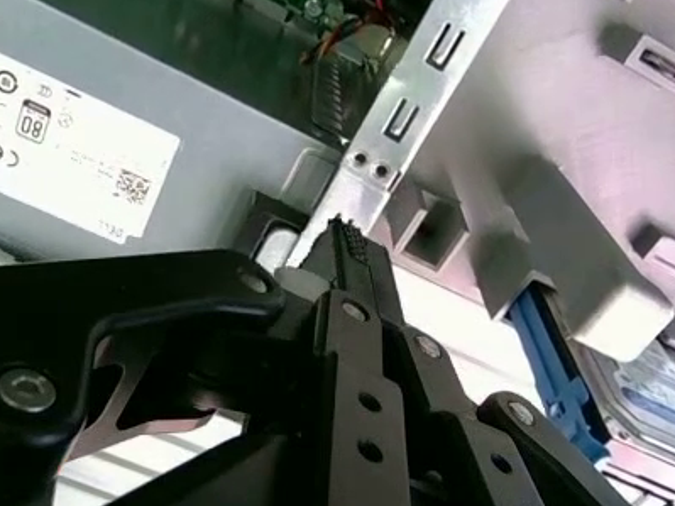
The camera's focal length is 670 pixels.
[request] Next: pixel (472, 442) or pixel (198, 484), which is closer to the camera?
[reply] pixel (198, 484)
